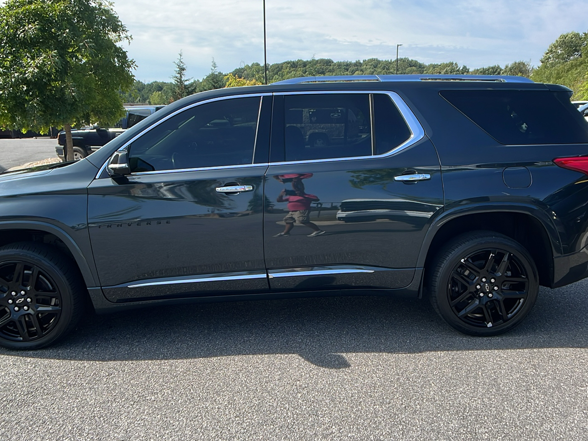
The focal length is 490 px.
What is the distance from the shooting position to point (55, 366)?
3372mm

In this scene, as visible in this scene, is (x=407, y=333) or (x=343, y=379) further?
(x=407, y=333)

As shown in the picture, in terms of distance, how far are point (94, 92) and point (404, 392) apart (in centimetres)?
981

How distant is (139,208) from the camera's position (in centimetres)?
340

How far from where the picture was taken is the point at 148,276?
349 centimetres

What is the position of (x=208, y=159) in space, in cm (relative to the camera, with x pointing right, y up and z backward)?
(-62, 44, -352)

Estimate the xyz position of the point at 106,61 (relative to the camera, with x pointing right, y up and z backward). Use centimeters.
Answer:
(-409, 346, -1067)

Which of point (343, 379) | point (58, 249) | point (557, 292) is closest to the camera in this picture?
point (343, 379)

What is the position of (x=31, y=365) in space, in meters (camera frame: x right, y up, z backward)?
(-1.83, -1.01, -3.41)

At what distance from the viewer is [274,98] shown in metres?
3.61

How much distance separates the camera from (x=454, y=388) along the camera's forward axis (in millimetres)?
2991

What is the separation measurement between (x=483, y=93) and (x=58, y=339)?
3.68 metres

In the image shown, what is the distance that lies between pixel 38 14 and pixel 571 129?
9853 millimetres

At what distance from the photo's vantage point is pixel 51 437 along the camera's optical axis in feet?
8.60

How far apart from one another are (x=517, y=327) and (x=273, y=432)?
2.23 metres

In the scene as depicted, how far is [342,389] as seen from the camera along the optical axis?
3.01m

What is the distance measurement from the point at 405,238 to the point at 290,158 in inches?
39.5

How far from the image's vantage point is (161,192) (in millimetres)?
3408

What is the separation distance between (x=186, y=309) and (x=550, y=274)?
9.82ft

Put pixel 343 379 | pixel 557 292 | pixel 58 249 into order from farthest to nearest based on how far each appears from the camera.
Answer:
pixel 557 292, pixel 58 249, pixel 343 379

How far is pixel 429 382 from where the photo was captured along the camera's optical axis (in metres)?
3.06

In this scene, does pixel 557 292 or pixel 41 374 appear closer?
pixel 41 374

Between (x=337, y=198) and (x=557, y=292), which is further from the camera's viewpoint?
(x=557, y=292)
